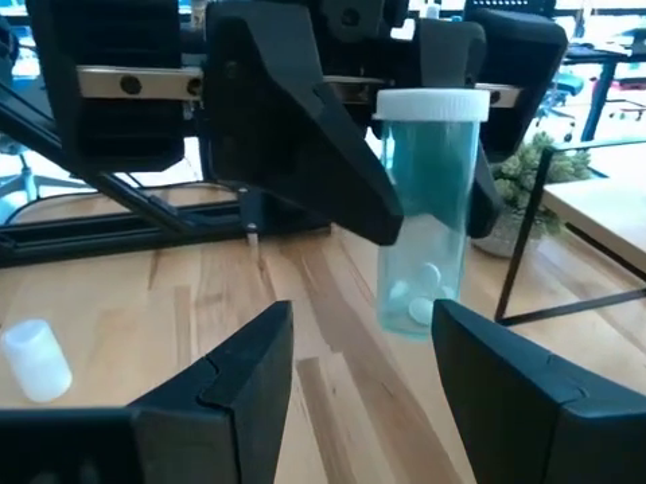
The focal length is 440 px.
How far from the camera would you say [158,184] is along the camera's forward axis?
0.691 m

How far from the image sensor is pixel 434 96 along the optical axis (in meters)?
0.097

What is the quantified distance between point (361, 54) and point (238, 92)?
0.156 ft

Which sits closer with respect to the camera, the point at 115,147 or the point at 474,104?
the point at 474,104

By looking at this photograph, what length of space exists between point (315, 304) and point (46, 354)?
0.773 feet

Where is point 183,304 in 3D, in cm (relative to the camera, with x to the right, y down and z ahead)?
(-14.2, 6.4, 44.8)

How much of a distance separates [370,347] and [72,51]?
13.12 inches

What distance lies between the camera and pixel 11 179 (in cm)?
238.2

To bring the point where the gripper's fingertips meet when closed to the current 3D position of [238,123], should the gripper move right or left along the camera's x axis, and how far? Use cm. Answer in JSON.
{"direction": "left", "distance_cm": 3.9}

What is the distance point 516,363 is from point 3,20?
9.467 ft

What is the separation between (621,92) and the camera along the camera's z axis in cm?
380.9

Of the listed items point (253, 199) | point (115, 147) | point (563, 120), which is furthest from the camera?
point (563, 120)

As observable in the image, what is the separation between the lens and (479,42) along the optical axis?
154 millimetres

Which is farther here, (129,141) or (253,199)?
(253,199)

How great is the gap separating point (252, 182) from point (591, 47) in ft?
9.572

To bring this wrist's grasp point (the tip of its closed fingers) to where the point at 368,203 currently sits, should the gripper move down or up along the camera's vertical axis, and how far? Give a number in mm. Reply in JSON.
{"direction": "up", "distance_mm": 28}

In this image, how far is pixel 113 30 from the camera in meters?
0.124

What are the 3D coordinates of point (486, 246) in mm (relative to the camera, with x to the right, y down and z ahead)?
(195, 6, 515)

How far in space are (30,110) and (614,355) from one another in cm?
62.5

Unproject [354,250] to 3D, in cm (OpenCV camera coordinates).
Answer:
(3.9, 1.1, 53.8)

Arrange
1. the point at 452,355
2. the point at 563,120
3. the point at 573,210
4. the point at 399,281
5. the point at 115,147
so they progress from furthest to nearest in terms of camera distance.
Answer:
the point at 563,120, the point at 573,210, the point at 115,147, the point at 399,281, the point at 452,355

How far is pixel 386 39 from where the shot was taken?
5.89 inches

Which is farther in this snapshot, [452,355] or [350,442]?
[350,442]

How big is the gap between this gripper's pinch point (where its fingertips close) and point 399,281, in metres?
0.012

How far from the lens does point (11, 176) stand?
242.1 cm

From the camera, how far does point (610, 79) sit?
8.956 ft

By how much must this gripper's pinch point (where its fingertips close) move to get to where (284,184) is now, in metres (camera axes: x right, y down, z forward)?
(-0.024, -0.036, 0.029)
